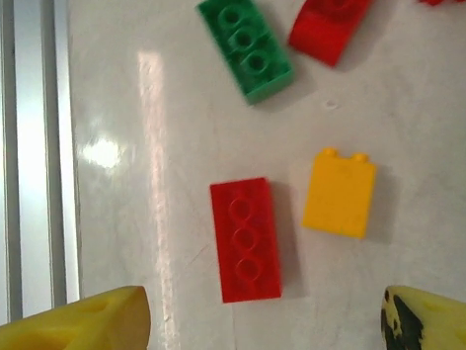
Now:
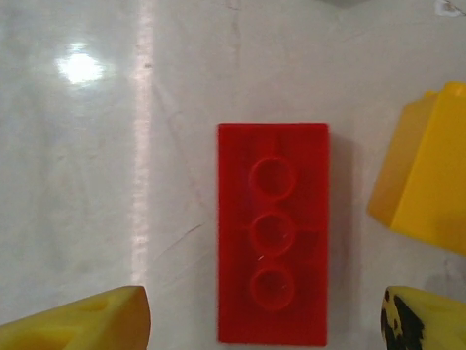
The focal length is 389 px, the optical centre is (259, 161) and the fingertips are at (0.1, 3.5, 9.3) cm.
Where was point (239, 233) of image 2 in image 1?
[227, 241]
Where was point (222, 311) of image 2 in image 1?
[223, 286]
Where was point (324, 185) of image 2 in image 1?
[268, 209]
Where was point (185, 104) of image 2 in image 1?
[191, 176]
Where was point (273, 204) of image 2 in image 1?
[243, 223]
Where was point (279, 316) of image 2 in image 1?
[254, 284]
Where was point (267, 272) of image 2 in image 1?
[245, 260]
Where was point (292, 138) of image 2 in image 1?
[248, 187]
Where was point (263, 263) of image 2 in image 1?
[241, 256]
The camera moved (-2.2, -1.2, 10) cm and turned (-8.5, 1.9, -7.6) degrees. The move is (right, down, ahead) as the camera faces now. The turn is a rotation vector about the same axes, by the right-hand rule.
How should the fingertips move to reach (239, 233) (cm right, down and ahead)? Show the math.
In image 1: (227, 241)
Lens distortion: small
Corrected for the turn = (227, 241) rotated by (8.5, -1.9, 7.6) degrees = (208, 177)
Parallax in y = 177 - 233 = -56 px
Pixels from centre = 177 - 161 = 16 px
Depth = (focal length * move down - pixels from centre * move ahead) / parallax = (389 * (-1.2) - 16 * 10) / (-56) = (-466.8 - 160) / (-56) = -626.8 / (-56) = 11.2 cm
Right of the camera = (x - centre x) * depth / focal length = (239 - 259) * 11.2 / 389 = -0.6 cm
Down from the camera = (y - centre y) * depth / focal length = (233 - 161) * 11.2 / 389 = 2.1 cm
From the fingertips = (right, down, depth) - fingertips = (-0.6, 2.1, 11.2) - (0.1, 3.5, 9.3) = (-0.7, -1.4, 1.9) cm
Between the fingers? no
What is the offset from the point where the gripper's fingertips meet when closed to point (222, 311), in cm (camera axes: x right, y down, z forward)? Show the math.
In image 1: (223, 286)
Lens distortion: small
Corrected for the turn = (223, 286) rotated by (8.5, -1.9, 7.6) degrees = (199, 219)
Parallax in y = 219 - 311 = -92 px
Pixels from centre = 219 - 161 = 58 px
Depth = (focal length * move down - pixels from centre * move ahead) / parallax = (389 * (-1.2) - 58 * 10) / (-92) = (-466.8 - 580) / (-92) = -1046.8 / (-92) = 11.4 cm
Right of the camera = (x - centre x) * depth / focal length = (222 - 259) * 11.4 / 389 = -1.1 cm
Down from the camera = (y - centre y) * depth / focal length = (311 - 161) * 11.4 / 389 = 4.4 cm
From the fingertips = (right, down, depth) - fingertips = (-1.1, 4.4, 11.4) - (0.1, 3.5, 9.3) = (-1.2, 0.9, 2.1) cm
Between the fingers? maybe
